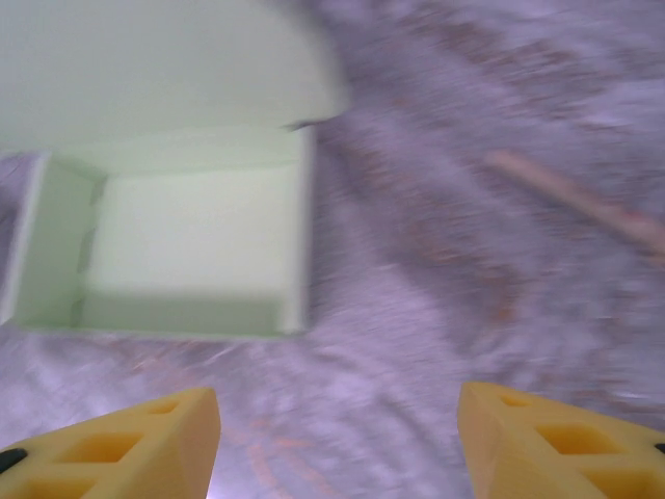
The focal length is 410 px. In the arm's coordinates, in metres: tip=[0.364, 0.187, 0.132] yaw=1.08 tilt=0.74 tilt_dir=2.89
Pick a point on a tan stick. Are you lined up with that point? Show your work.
Tan stick: at (634, 226)
Where the gripper would land if lowered vertically: (386, 380)
Gap right in the picture: about 0.124 m
Gap up in the picture: about 0.071 m
Picture right, in the arm's axes = (cos(yaw), sin(yaw)) = (cos(1.08), sin(1.08)) = (0.471, 0.882)
Picture up, in the arm's axes = (-sin(yaw), cos(yaw)) = (-0.882, 0.471)
Move = gap right * picture right + gap up * picture up = 0.124 * (0.471, 0.882) + 0.071 * (-0.882, 0.471) = (-0.004, 0.143) m
New position = tip + move = (0.364, 0.187) + (-0.004, 0.143) = (0.360, 0.330) m
Distance to move = sqrt((-0.004)^2 + 0.143^2) = 0.143 m
Lined up (within 0.02 m)? 0.143 >= 0.02, so no
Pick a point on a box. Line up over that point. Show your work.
Box: at (164, 220)
Where the gripper would land if lowered vertically: (386, 380)
Gap right in the picture: about -0.131 m
Gap up in the picture: about 0.095 m
Picture right, in the arm's axes = (cos(yaw), sin(yaw)) = (cos(1.08), sin(1.08)) = (0.471, 0.882)
Picture up, in the arm's axes = (-sin(yaw), cos(yaw)) = (-0.882, 0.471)
Move = gap right * picture right + gap up * picture up = -0.131 * (0.471, 0.882) + 0.095 * (-0.882, 0.471) = (-0.145, -0.071) m
New position = tip + move = (0.364, 0.187) + (-0.145, -0.071) = (0.219, 0.116) m
Distance to move = sqrt((-0.145)^2 + (-0.071)^2) = 0.161 m
Lined up already (within 0.02 m)? 0.161 >= 0.02, so no
